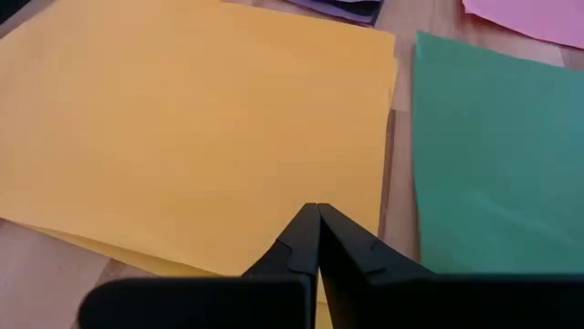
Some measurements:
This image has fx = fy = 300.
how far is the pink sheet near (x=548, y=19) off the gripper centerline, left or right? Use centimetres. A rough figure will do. From here, 27 cm to the right.
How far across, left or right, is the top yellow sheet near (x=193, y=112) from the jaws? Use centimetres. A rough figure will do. Estimate: 9 cm to the left.
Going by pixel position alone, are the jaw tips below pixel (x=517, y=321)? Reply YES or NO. NO.
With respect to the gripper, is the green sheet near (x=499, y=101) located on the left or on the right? Right, no doubt.
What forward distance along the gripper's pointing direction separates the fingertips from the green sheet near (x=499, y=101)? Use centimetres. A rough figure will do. I'd say 17 cm.
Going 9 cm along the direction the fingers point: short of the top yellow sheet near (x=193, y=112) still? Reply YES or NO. YES
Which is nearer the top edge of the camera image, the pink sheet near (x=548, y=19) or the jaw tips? The pink sheet near (x=548, y=19) is nearer the top of the camera image than the jaw tips.
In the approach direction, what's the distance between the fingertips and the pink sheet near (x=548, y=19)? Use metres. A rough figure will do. 0.27 m.
